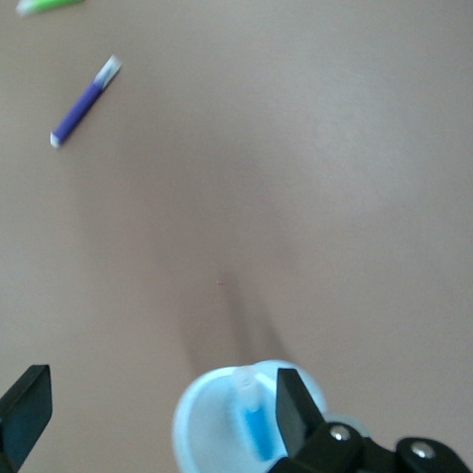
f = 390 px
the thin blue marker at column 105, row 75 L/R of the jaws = left
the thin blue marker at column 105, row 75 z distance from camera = 47.8 cm
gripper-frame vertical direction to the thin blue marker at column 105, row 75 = up
